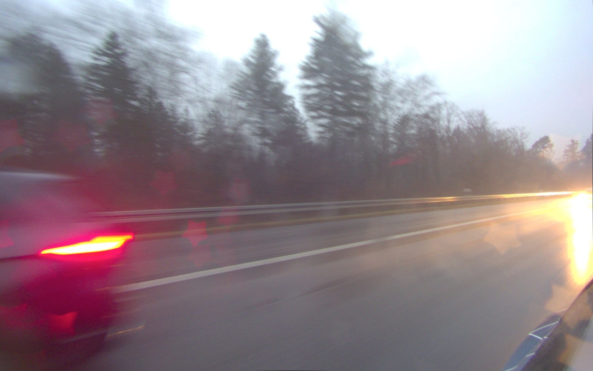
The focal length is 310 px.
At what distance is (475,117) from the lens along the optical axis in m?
66.5

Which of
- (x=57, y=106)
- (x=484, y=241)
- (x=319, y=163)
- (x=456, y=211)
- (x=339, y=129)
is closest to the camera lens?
(x=484, y=241)

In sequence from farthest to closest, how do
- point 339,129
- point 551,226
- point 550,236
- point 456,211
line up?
point 339,129 → point 456,211 → point 551,226 → point 550,236

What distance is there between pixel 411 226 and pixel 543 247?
13.6ft

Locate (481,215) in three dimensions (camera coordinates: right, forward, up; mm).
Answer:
(9293, 15107, -1594)

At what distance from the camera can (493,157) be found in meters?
39.8

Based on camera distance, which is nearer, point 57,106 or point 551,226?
point 551,226

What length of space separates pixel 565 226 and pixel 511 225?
198 cm

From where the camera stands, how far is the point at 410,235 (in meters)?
9.04

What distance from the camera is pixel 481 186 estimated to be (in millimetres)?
41861

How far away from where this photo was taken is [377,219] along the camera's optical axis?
13.4 metres

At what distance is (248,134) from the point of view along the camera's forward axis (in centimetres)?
1729

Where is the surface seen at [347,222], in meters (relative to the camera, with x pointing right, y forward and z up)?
(2.18, 12.09, -1.54)

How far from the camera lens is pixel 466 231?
9.80 metres

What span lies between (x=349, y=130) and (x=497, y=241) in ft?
96.8

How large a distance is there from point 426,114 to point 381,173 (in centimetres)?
1021

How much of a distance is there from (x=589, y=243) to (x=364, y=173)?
53.9 m

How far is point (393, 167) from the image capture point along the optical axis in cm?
4767

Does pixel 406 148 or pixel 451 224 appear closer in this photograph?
pixel 451 224

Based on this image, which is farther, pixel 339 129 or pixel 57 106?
pixel 339 129

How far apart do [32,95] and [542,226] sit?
1372 inches

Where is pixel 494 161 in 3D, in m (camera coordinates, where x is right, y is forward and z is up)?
(26.70, 40.52, 2.56)

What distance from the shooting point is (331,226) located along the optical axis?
10.9 metres
